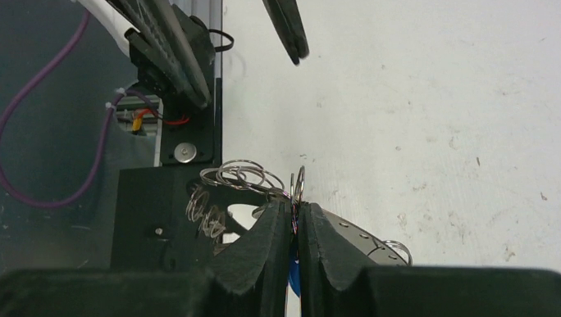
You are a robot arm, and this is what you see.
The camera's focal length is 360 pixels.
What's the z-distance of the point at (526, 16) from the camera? 56.6 cm
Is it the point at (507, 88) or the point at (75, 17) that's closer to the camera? The point at (507, 88)
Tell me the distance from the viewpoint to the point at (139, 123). 49.2 cm
